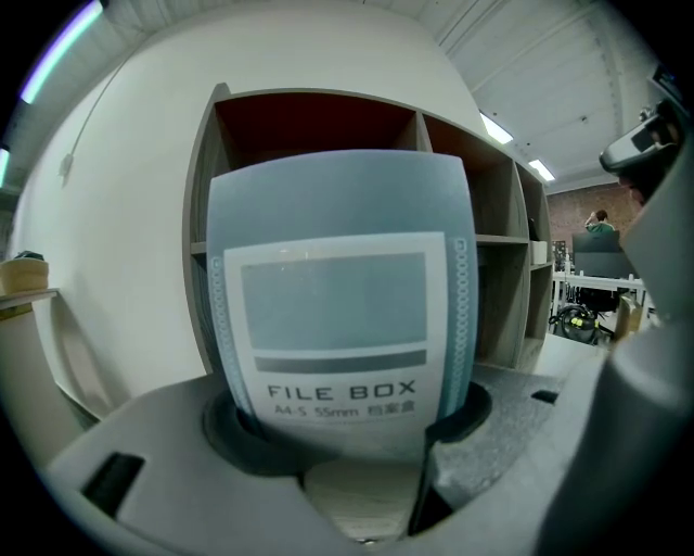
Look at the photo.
Operator: Which has the larger depth value, point (214, 160) or point (270, 395)?
Robot: point (214, 160)
Operator: I want to know how far point (453, 340) is from the camera. (Unit: mm) Roughly is fine.
Robot: approx. 44 mm
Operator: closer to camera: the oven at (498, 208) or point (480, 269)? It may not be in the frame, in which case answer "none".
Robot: none
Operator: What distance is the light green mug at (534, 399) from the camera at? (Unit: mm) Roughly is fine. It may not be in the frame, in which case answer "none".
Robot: none
Operator: Range to the box at (341, 292)? (Unit: mm) Roughly is fine. It may not be in the frame, in which case answer "none".
Robot: approx. 42 mm
